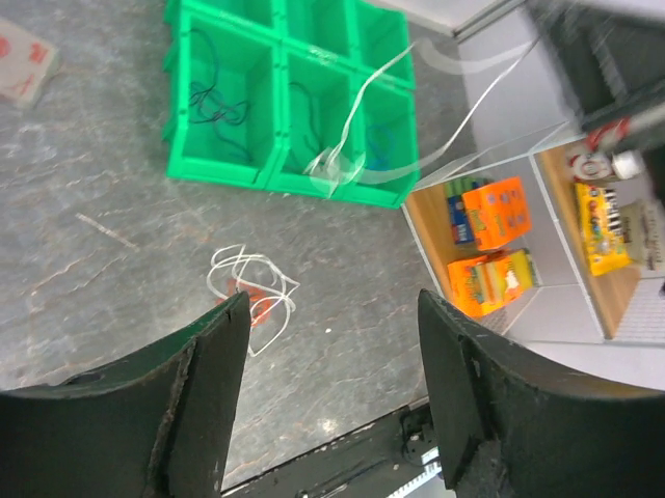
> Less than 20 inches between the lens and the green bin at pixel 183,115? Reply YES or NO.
YES
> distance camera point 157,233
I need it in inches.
The depth is 18.3 inches.
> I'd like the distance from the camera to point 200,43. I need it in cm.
About 48.7 centimetres.
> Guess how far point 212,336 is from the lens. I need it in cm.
Roughly 10.5 centimetres.
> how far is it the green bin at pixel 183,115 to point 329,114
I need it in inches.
Straight line: 9.7 inches.
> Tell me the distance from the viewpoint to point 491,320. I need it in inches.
Point 491,320 sits about 32.7 inches away.
